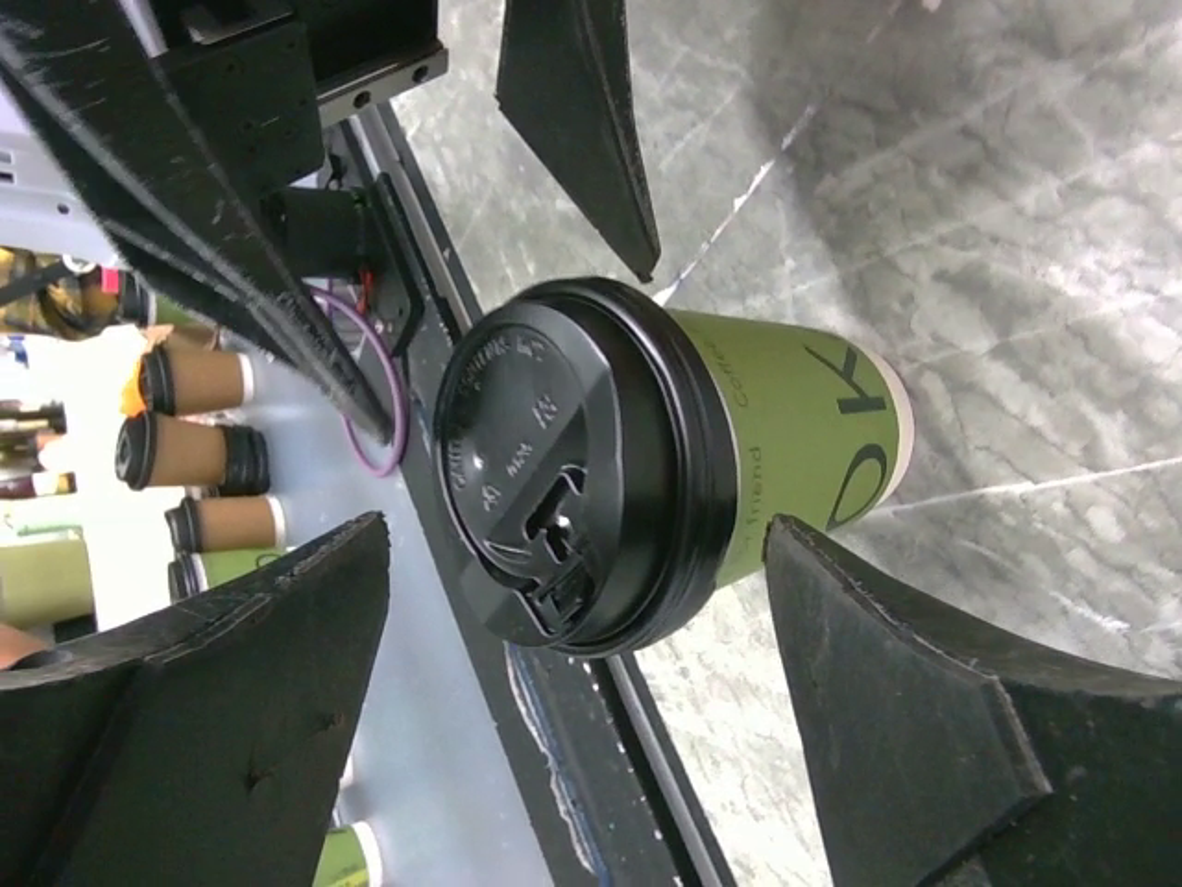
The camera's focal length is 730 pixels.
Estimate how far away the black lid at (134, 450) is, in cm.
76.0
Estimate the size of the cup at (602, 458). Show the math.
Real span: about 11.1 cm
Edges: (465, 543), (812, 331)
Apparent span = sqrt((812 - 465)^2 + (543 - 331)^2) = 407 px
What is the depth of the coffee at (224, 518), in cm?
78.6
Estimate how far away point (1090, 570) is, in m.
0.19
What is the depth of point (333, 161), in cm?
54.4
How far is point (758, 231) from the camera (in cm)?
26.0
